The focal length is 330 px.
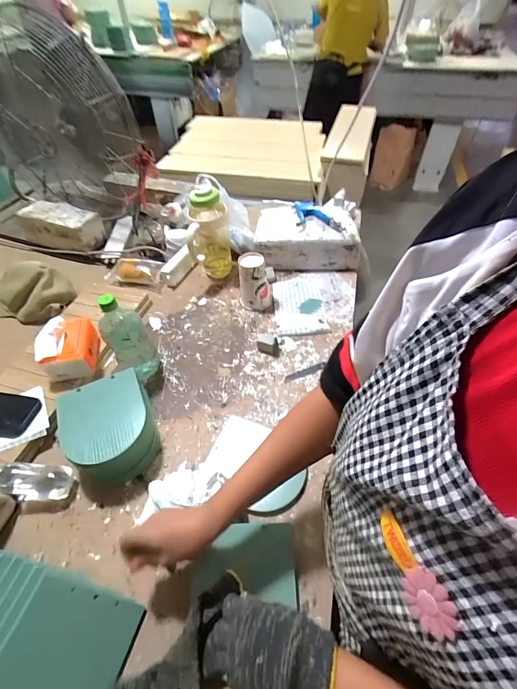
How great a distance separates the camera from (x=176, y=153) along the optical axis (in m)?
2.084

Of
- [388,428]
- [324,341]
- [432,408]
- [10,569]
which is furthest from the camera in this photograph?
[324,341]

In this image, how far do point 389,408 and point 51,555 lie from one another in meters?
0.584

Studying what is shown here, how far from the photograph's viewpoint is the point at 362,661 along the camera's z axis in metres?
0.332

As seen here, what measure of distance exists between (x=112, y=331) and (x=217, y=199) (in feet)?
1.478

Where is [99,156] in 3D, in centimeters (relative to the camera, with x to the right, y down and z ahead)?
(-55.8, -65.8, 118.7)

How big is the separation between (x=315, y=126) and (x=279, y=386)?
2273 millimetres

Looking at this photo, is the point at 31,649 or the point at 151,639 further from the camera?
the point at 151,639

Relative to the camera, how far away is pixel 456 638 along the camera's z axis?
19.6 cm

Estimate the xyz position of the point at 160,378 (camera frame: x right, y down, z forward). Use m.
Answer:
(-0.224, 0.078, 0.754)

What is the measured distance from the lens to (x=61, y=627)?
39.8 centimetres

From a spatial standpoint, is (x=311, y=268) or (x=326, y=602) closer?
(x=326, y=602)

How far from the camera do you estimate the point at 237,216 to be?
1.072 m

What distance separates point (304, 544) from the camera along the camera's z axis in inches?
19.55

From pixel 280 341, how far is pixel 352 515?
20.17 inches

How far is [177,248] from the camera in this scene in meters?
1.070

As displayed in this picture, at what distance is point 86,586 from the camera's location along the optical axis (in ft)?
1.415

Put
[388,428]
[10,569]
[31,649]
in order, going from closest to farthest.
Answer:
[388,428], [31,649], [10,569]

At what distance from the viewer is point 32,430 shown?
0.637 metres

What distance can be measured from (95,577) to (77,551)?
5.4 cm

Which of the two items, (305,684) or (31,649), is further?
(31,649)

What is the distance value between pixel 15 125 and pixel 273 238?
90.1 centimetres

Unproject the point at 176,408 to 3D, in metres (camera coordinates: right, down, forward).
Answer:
(-0.171, 0.135, 0.692)
